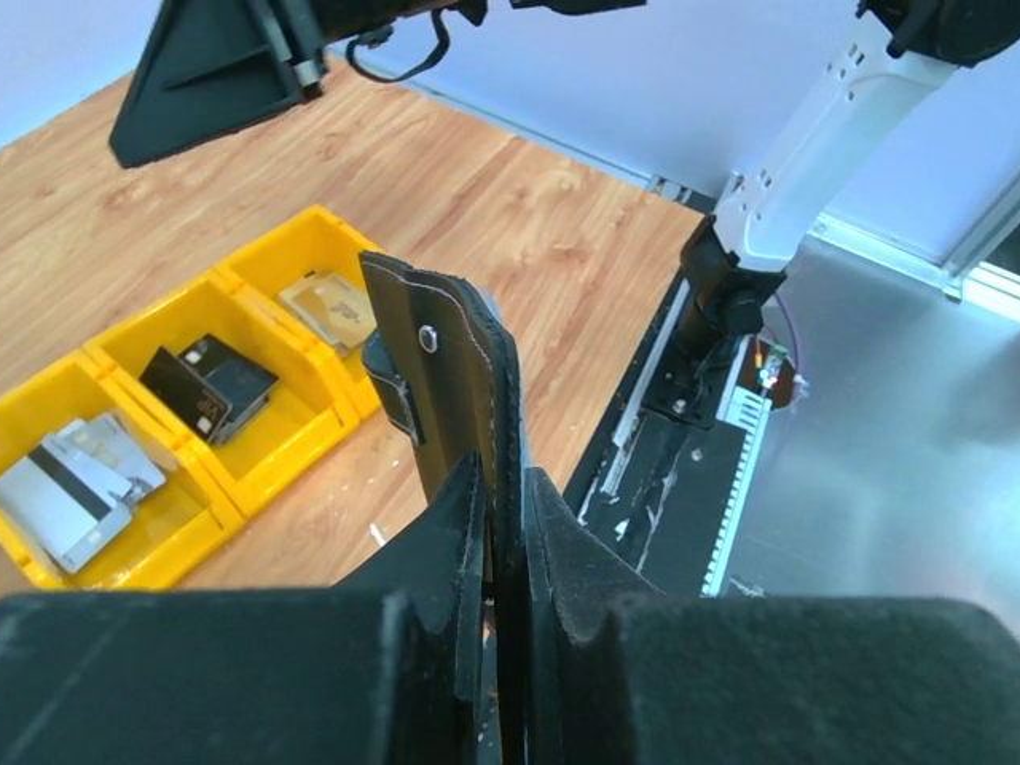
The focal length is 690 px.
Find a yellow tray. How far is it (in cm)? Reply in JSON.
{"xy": [225, 478], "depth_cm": 49.6}
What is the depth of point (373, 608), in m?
0.036
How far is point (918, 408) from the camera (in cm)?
71.3
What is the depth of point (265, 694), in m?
0.032
